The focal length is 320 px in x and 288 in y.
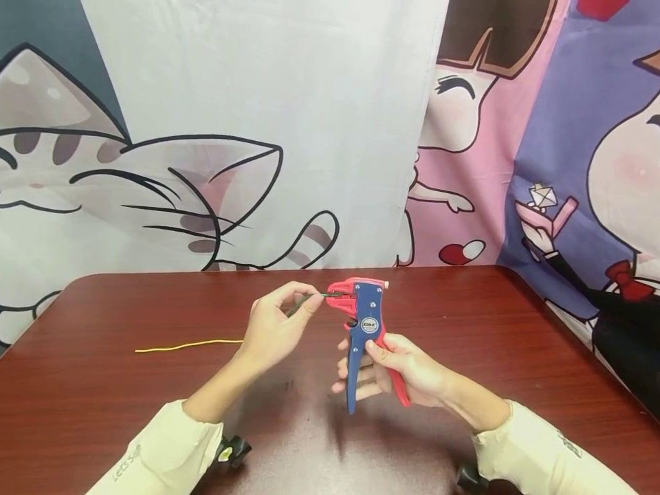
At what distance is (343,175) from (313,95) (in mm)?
160

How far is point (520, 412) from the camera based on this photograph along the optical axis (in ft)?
1.101

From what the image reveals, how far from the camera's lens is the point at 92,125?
0.525 m

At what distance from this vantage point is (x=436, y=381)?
0.341 meters

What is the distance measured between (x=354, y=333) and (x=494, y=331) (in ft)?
1.233

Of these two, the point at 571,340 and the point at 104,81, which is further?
the point at 571,340

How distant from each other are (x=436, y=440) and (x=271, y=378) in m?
0.260

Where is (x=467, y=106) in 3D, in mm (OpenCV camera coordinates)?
(249, -282, 568)

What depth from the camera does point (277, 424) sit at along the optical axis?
0.443m

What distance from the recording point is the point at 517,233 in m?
0.704

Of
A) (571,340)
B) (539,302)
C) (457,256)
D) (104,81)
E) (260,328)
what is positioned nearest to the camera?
(260,328)

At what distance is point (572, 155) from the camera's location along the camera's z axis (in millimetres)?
534

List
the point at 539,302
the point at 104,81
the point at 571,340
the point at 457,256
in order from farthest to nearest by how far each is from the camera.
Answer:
the point at 457,256 > the point at 539,302 > the point at 571,340 > the point at 104,81

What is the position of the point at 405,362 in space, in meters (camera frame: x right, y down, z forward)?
(0.082, 0.139, 0.344)

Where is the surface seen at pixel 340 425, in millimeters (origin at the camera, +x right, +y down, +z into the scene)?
(15, 275, 444)

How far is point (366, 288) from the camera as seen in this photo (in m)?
0.377

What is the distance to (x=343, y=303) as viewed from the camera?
38.0cm

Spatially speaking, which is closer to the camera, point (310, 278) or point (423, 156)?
point (423, 156)

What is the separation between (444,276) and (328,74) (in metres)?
0.552

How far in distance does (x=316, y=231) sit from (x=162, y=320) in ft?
1.150

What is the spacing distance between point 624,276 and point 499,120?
36.0 centimetres

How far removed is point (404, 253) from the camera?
75.6 centimetres
